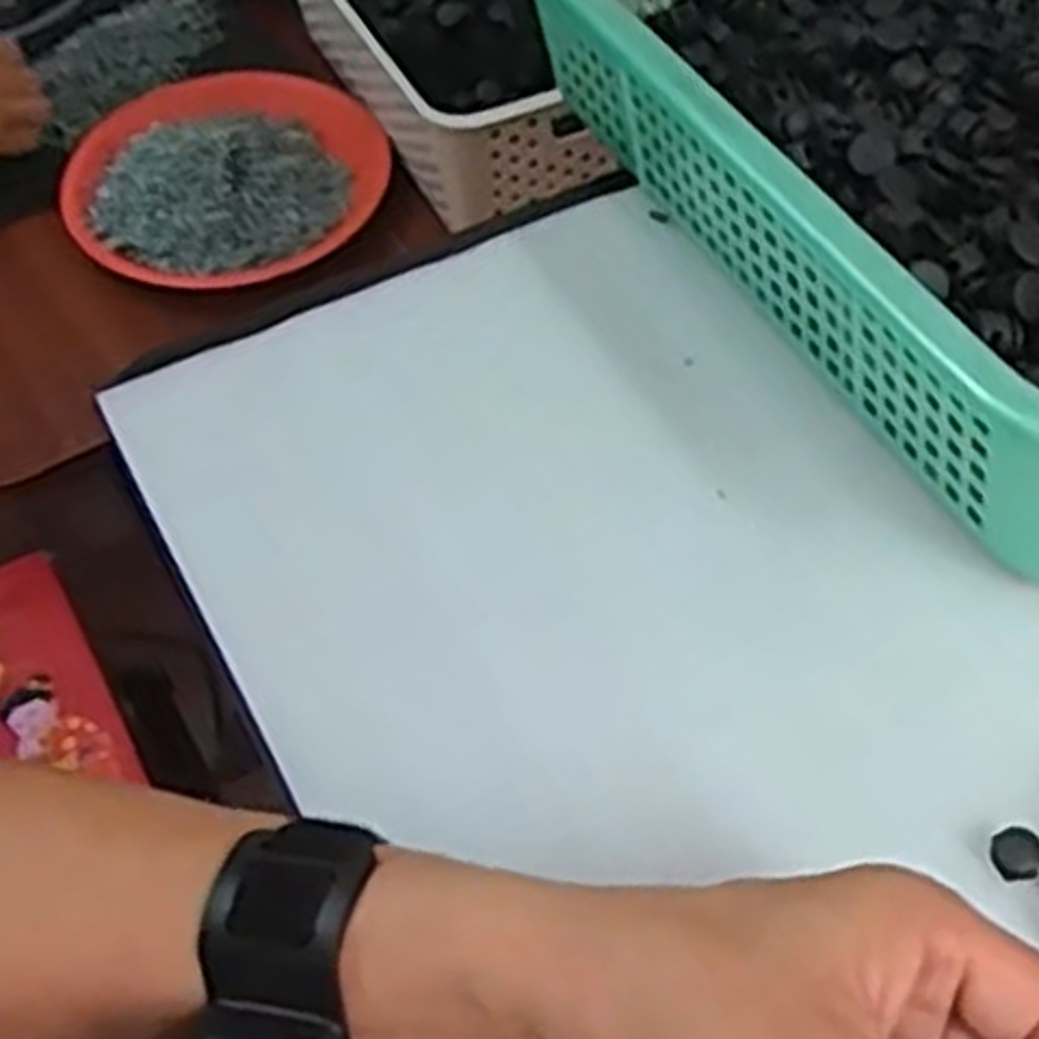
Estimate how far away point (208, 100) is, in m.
0.839
